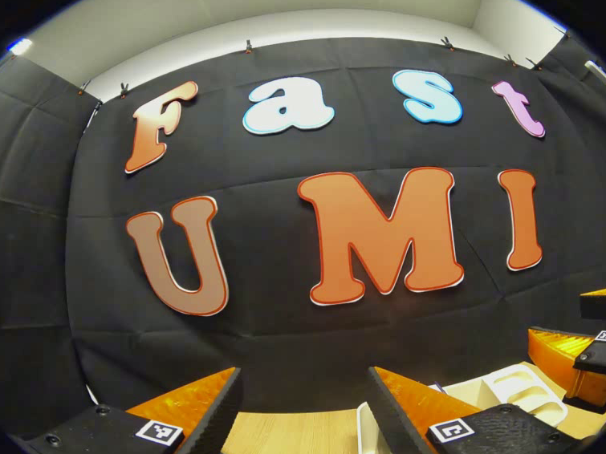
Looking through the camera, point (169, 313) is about 588 mm away.
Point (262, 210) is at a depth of 570 mm.
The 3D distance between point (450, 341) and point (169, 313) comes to 734 mm.
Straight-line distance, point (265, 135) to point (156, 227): 380 mm.
